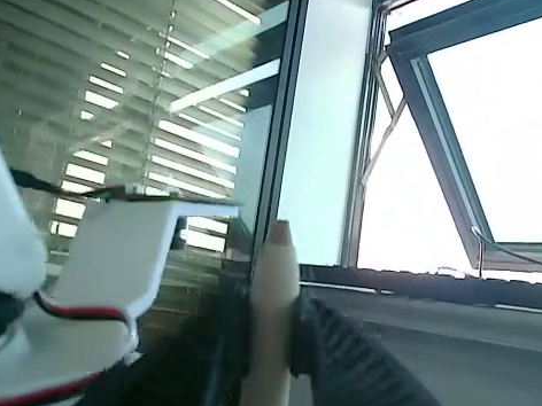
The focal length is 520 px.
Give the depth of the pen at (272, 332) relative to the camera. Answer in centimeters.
about 12.3 centimeters
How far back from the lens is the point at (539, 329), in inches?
about 17.2 inches
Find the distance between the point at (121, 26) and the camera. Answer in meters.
about 0.676 meters
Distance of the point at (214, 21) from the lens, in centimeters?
about 73.6 centimeters
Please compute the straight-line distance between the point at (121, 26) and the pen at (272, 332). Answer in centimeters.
about 63.8 centimeters
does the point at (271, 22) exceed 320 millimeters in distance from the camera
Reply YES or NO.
YES
